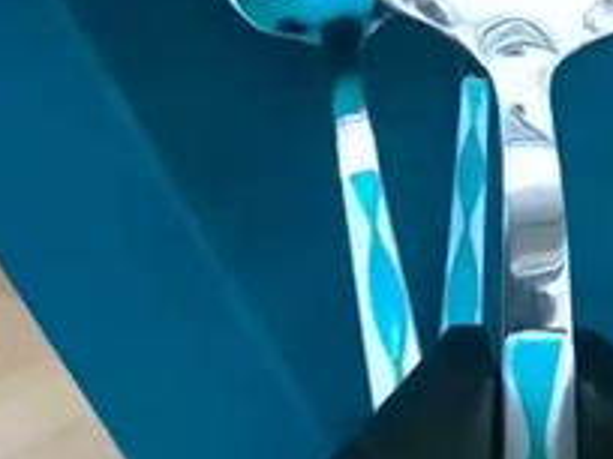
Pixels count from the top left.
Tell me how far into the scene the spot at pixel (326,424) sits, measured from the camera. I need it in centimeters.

20.7

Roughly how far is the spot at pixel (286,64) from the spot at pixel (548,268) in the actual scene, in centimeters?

10.7

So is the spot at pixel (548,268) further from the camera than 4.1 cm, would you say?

yes

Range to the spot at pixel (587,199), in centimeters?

19.5

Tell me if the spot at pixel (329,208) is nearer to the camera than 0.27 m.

yes

